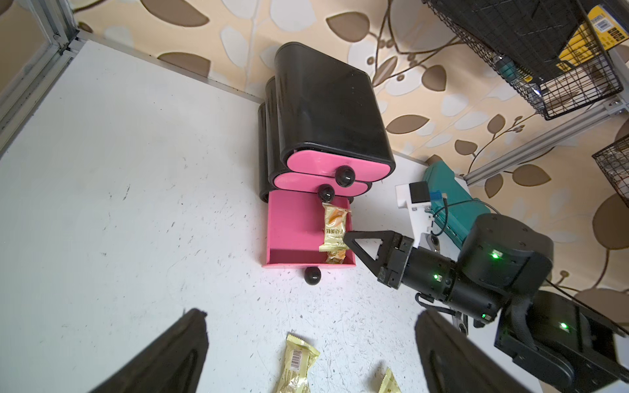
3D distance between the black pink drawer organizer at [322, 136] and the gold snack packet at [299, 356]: 12 in
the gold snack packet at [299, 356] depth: 13 in
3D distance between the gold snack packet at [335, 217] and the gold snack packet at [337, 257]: 3 in
